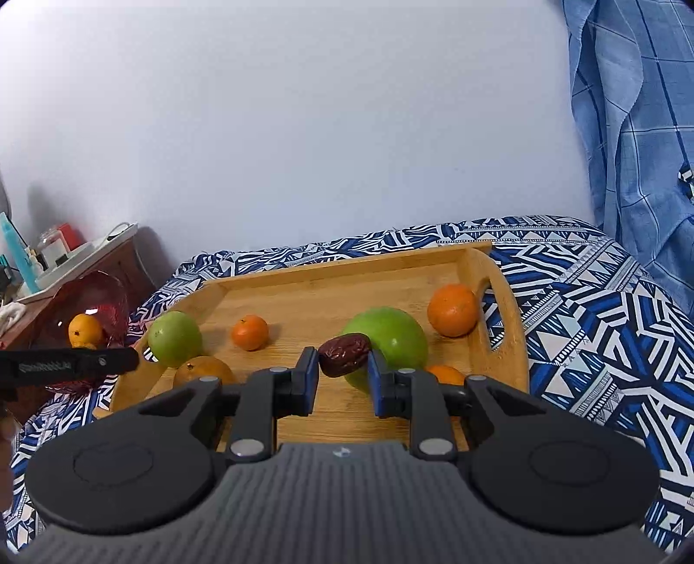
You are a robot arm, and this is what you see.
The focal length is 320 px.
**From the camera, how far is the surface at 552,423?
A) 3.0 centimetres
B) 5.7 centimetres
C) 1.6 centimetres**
B

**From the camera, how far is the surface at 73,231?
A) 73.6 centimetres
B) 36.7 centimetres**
A

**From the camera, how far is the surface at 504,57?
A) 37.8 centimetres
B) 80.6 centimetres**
A

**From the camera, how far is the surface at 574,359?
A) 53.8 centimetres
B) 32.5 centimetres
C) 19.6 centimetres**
C

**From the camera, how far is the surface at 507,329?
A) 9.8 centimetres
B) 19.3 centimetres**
B

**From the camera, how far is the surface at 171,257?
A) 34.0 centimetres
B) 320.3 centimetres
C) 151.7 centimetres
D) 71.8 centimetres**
D

